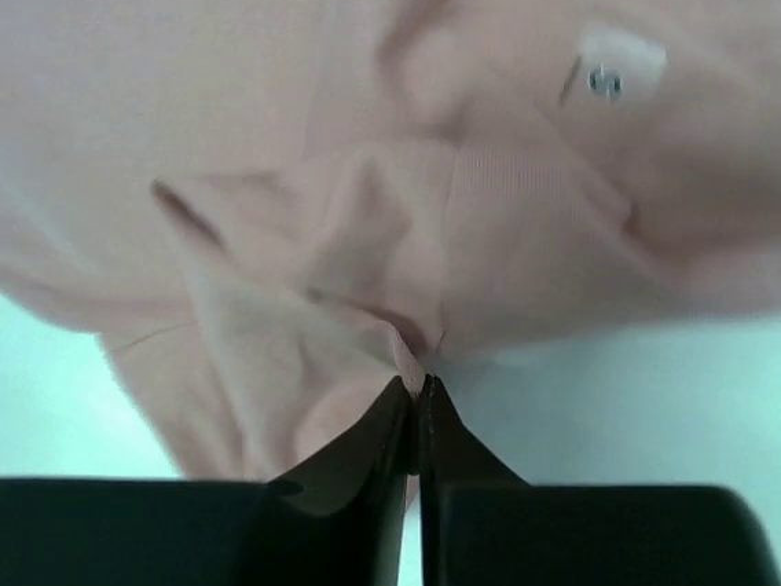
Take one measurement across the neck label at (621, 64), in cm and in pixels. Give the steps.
True size: about 2.0 cm
Edge pixels: (574, 63), (665, 66)
Apparent size = sqrt((665 - 574)^2 + (66 - 63)^2) = 91 px
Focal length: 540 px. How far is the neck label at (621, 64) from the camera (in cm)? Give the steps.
Depth = focal length * true size / apparent size = 540 * 2.0 / 91 = 11.9 cm
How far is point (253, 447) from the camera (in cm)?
19.1
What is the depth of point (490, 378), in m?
0.169
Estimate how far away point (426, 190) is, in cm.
14.6
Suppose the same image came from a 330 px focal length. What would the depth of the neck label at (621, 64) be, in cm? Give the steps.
Depth = focal length * true size / apparent size = 330 * 2.0 / 91 = 7.3 cm
